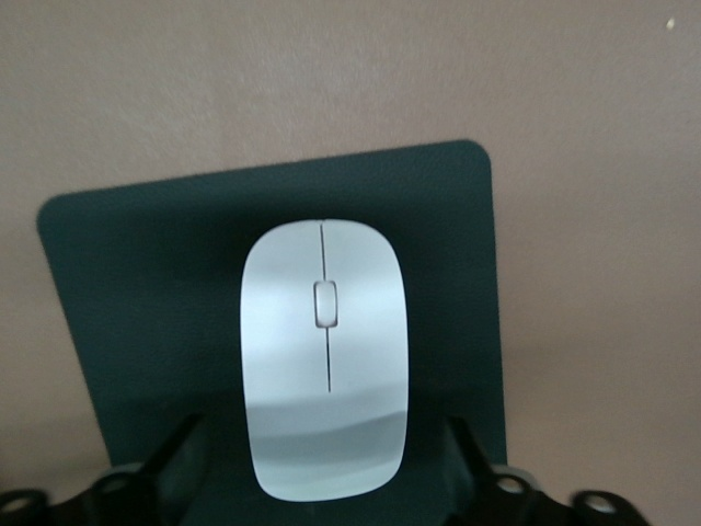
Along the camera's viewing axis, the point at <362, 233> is 15.6 cm out.
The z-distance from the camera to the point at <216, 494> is 17.6 cm.
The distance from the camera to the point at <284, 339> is 15.3 cm.
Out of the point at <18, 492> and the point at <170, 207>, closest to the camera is the point at <18, 492>.
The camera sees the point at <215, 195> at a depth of 15.1 cm.
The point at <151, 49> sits 13.9 cm from the camera.
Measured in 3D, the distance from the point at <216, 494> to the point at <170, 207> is 11.9 cm.
